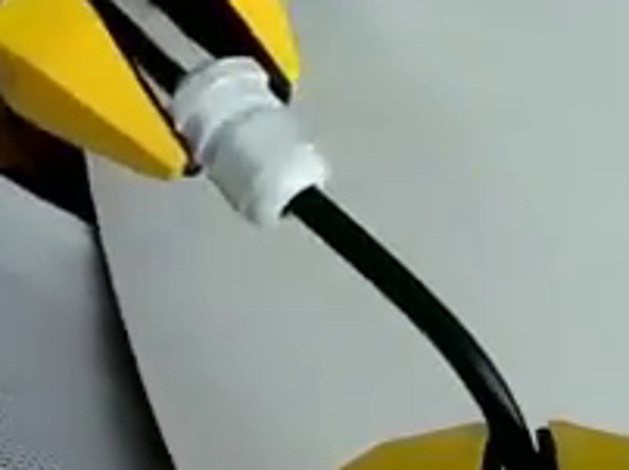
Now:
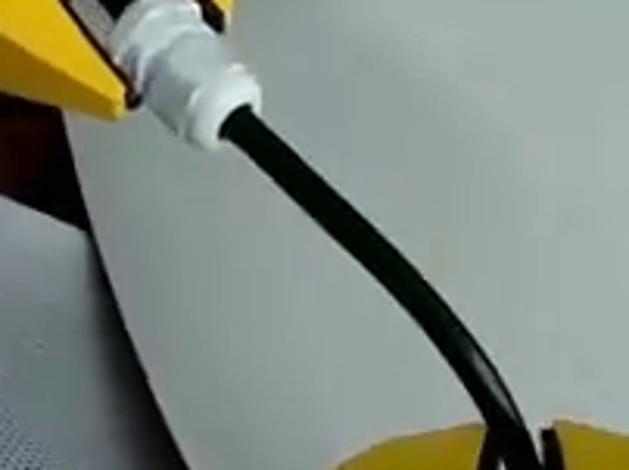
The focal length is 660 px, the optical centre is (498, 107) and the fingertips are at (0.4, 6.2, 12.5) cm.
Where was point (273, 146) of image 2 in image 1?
[332, 217]
